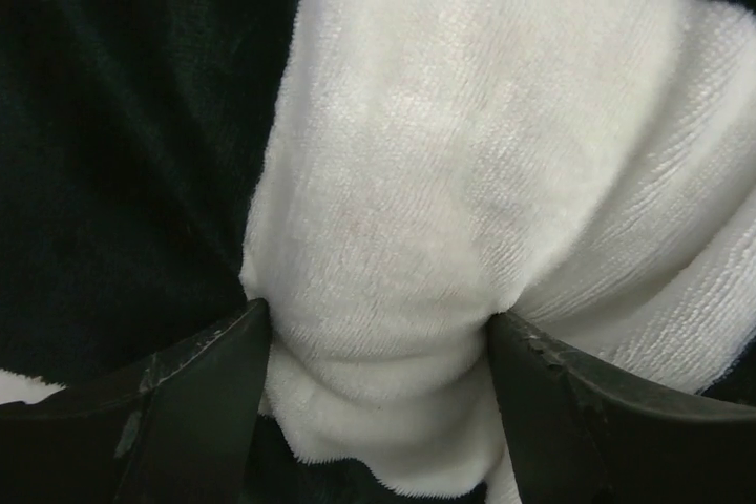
Prompt: The white fabric at pixel 553,160 — how far ahead of the fingertips along the approach axis? Answer in cm. Answer in a sentence.
Response: The fingertips would draw level with the white fabric at pixel 553,160 after a forward move of 1.2 cm.

Prompt: If I wanted my jaws lined up with the white fabric at pixel 553,160, how far would I slide sideways? Answer in cm. Answer in a sentence.
Response: Measured left/right from the fingertips, the white fabric at pixel 553,160 sits 4.6 cm to the right.

